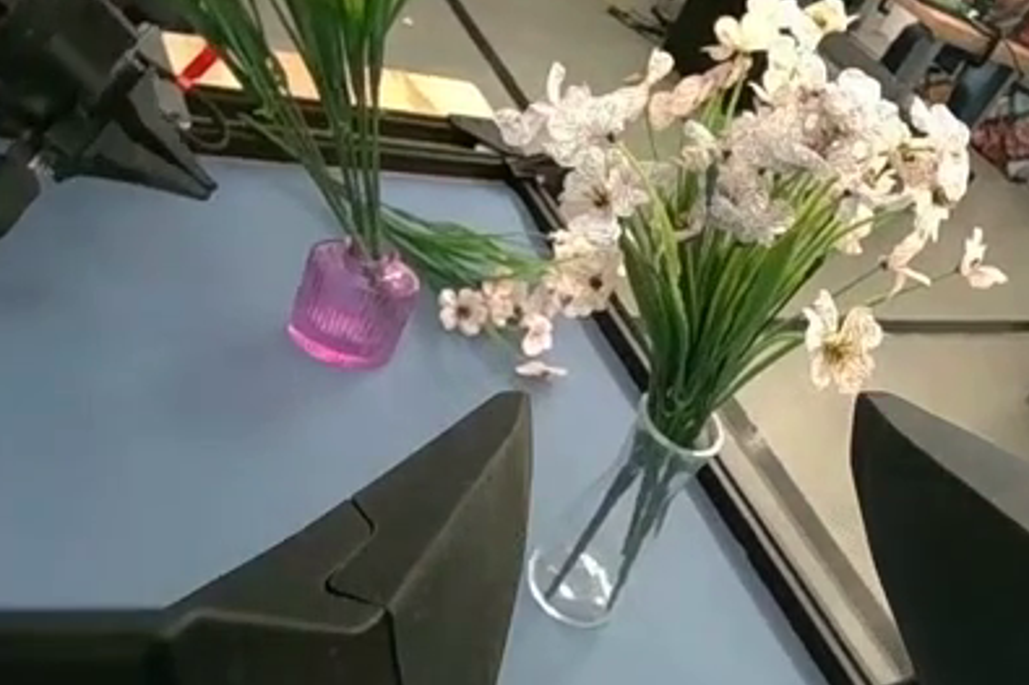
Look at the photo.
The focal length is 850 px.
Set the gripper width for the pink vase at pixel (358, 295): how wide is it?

~2.7 in

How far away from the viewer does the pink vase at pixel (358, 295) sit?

~20.3 in

